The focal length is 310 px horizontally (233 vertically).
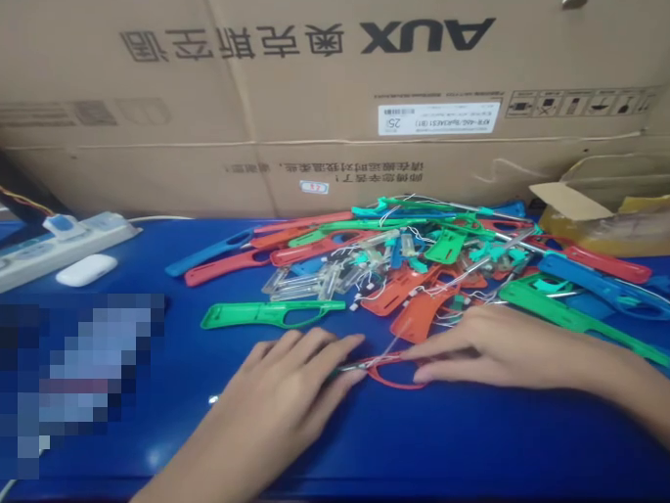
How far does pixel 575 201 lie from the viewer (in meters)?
0.35

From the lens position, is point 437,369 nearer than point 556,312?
Yes

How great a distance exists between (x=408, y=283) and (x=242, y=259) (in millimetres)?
224

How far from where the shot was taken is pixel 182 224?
21.61 inches

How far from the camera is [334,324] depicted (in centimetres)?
36.1

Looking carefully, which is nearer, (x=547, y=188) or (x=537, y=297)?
(x=537, y=297)

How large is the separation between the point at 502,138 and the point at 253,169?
34.7 centimetres

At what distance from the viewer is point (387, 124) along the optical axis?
0.36 metres

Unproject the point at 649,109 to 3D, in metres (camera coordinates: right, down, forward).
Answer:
(0.377, -0.224, 0.316)

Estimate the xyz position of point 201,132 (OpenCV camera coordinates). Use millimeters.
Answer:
(-176, -210, 404)

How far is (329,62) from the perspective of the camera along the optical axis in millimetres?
303

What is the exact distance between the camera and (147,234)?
0.53m

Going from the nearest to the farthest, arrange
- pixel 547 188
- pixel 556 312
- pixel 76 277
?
1. pixel 556 312
2. pixel 547 188
3. pixel 76 277

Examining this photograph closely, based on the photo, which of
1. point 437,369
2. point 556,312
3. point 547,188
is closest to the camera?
point 437,369

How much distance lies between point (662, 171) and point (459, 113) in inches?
12.45

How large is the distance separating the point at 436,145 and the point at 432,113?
5.6 cm

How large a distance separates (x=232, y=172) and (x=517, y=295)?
431 mm

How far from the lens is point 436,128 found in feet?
1.18

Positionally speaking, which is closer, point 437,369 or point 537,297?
point 437,369

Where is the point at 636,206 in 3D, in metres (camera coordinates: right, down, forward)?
(0.326, -0.064, 0.306)

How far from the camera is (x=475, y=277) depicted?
38.4 cm

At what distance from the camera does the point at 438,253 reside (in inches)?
15.25

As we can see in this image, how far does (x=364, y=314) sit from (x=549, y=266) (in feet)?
0.77
